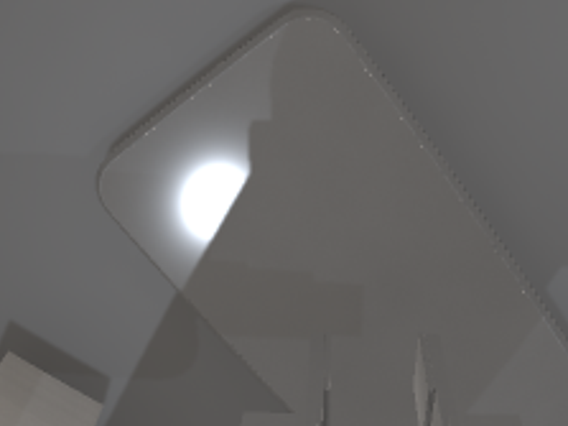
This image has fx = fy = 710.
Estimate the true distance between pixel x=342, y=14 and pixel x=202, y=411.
roughly 11.6cm
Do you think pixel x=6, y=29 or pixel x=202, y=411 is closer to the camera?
pixel x=6, y=29
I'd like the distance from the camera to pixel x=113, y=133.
roughly 16.8cm
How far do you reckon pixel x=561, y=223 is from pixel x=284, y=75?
roughly 8.0cm
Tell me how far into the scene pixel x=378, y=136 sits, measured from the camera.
roughly 15.6cm
